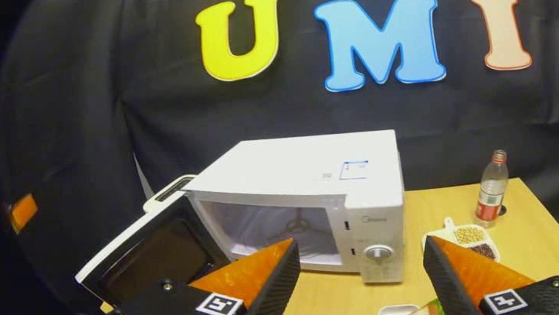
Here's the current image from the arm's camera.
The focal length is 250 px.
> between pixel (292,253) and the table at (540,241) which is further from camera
the table at (540,241)
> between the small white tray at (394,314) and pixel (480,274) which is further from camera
the small white tray at (394,314)
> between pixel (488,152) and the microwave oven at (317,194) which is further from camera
pixel (488,152)
